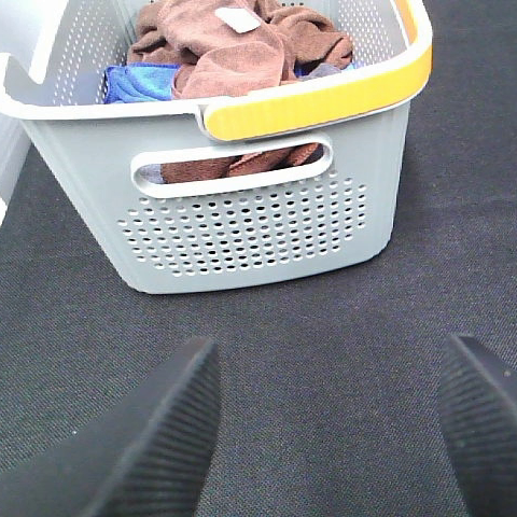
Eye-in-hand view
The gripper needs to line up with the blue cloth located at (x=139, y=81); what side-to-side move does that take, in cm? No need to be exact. Left by 17 cm
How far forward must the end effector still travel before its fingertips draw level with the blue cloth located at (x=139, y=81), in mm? 407 mm
